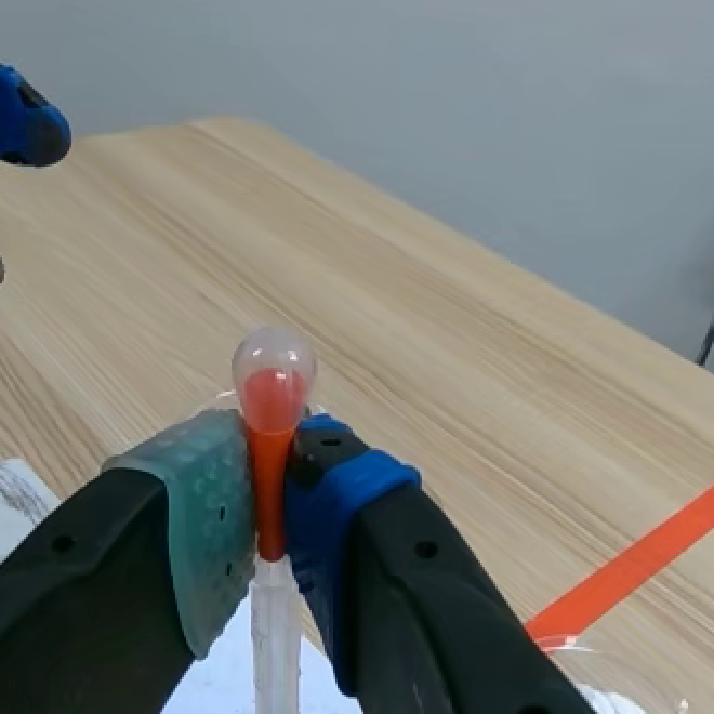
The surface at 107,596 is 24.9 centimetres above the tabletop.
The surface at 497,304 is 0.0 centimetres above the tabletop.
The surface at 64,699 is 24.6 centimetres above the tabletop.
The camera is 31.9 centimetres above the tabletop.
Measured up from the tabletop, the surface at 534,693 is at 26.2 centimetres.
